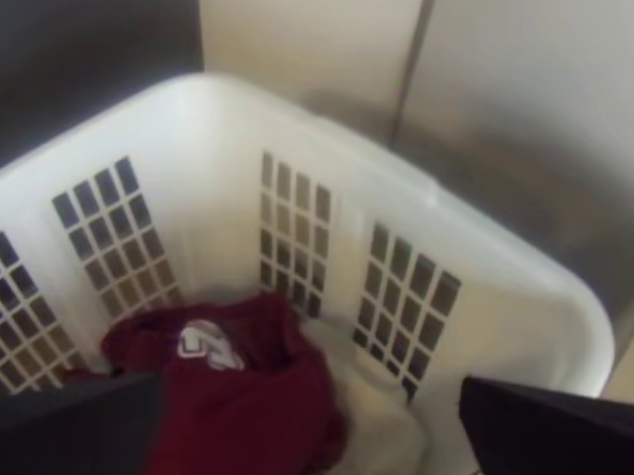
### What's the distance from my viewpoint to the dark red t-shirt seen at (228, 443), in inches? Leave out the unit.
12.2

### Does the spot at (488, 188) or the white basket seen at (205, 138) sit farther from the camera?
spot at (488, 188)

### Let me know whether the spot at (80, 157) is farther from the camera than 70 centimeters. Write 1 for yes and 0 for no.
0

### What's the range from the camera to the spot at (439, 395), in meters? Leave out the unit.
0.377

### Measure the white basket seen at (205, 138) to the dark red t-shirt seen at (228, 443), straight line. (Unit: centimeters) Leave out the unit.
26.2

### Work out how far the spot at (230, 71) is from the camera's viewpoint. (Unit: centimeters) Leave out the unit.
100.6

